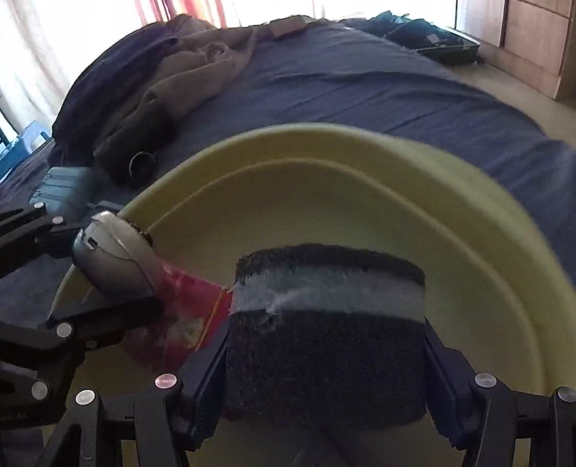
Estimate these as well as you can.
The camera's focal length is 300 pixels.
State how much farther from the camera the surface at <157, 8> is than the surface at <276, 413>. About 1155 millimetres
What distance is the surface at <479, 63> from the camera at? About 1247 millimetres
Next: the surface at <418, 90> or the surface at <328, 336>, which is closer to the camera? The surface at <328, 336>
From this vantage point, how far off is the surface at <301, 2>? About 1463 millimetres
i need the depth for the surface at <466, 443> About 53 millimetres
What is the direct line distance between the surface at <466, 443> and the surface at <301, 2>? About 2016 millimetres
